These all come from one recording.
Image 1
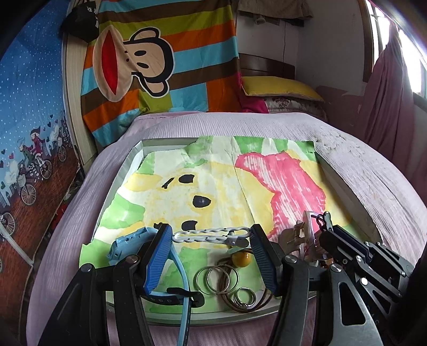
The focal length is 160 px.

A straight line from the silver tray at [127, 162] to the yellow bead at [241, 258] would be 19.1 cm long.
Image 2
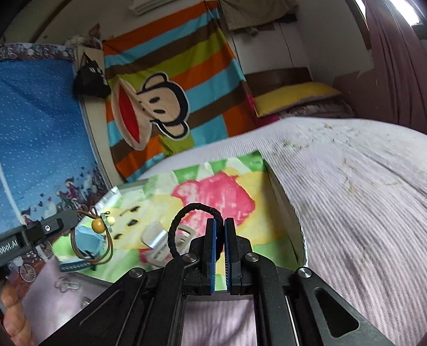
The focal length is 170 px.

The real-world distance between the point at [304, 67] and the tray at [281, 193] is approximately 171.0 cm.
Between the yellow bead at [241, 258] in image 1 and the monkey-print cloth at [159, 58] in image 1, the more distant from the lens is the monkey-print cloth.
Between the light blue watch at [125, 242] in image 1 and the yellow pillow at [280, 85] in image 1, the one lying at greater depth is the yellow pillow.
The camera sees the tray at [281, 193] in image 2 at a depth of 21.6 cm.
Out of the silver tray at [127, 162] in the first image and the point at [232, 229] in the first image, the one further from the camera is the silver tray at [127, 162] in the first image.
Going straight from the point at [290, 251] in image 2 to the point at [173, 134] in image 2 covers 131.7 cm.
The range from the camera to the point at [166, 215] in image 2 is 27.9 cm.
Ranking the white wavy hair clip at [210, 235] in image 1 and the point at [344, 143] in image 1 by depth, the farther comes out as the point at [344, 143] in image 1.
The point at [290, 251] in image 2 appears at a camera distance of 15.1 cm.
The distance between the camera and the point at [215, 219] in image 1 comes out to 18.6 cm.
